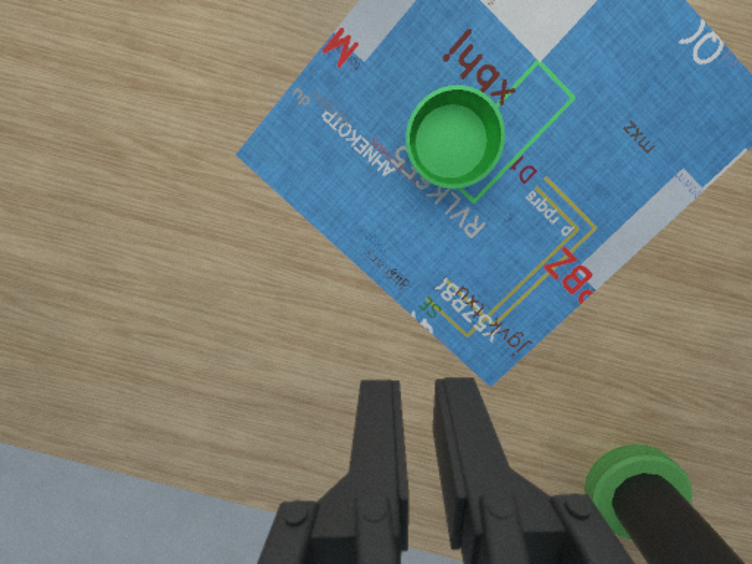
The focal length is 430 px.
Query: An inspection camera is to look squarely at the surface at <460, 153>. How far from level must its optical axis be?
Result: Around 90 deg
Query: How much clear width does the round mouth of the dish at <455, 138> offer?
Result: Around 7cm
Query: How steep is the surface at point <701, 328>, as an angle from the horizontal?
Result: Around 0 deg
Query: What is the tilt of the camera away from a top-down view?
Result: Around 12 deg
